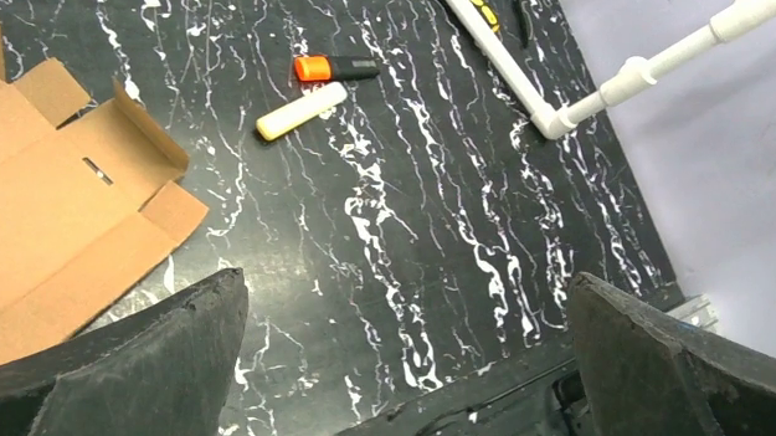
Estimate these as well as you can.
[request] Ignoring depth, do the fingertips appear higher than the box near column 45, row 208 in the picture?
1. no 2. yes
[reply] 1
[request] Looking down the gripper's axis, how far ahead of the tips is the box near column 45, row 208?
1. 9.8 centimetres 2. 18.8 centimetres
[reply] 2
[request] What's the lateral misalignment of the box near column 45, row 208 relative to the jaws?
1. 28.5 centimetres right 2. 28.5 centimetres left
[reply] 2
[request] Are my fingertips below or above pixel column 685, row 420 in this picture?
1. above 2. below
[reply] 1
